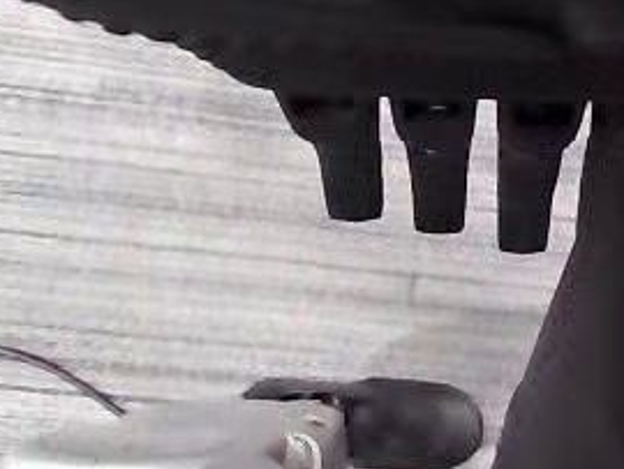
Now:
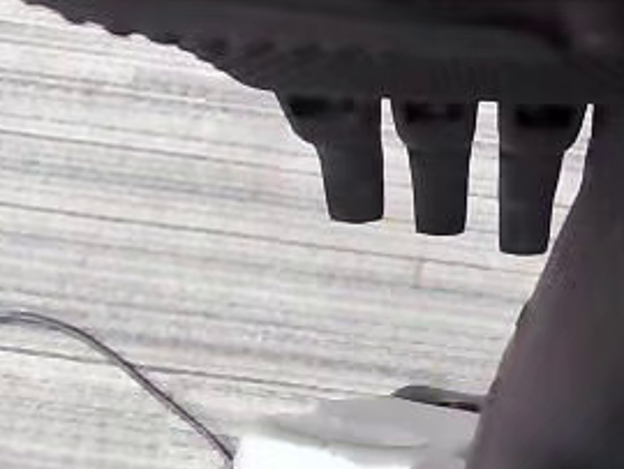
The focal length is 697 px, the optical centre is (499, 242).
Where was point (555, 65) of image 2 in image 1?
on the gripper
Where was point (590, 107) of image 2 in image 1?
on the gripper
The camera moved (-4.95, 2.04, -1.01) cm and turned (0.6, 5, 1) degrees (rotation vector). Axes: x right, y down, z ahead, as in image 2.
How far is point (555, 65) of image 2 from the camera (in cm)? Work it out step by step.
Same point in image 1: it moves with the camera, so can't triangulate
Depth by eye ≈ 6.5 cm
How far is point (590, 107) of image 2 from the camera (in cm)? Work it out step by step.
Same point in image 1: it moves with the camera, so can't triangulate
Depth by eye ≈ 12.2 cm
